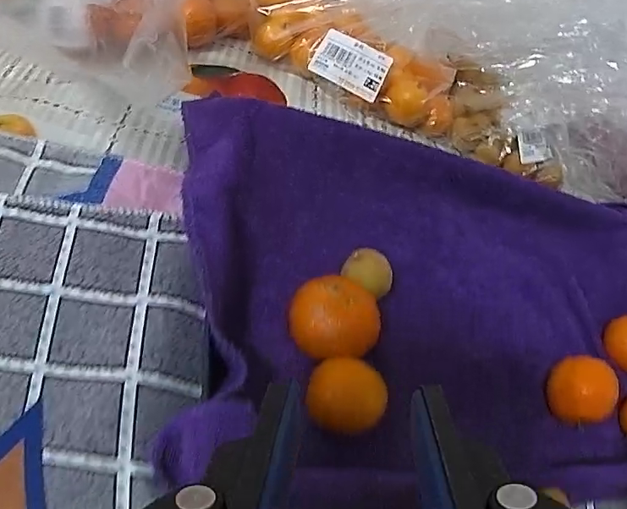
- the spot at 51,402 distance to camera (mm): 190
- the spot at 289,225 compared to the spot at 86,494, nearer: spot at 86,494
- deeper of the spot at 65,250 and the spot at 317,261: spot at 317,261
